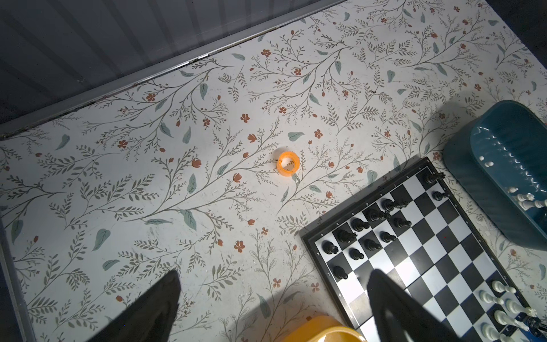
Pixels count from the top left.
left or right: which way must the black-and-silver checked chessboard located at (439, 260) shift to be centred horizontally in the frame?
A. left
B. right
A
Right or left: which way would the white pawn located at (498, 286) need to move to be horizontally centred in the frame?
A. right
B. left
B
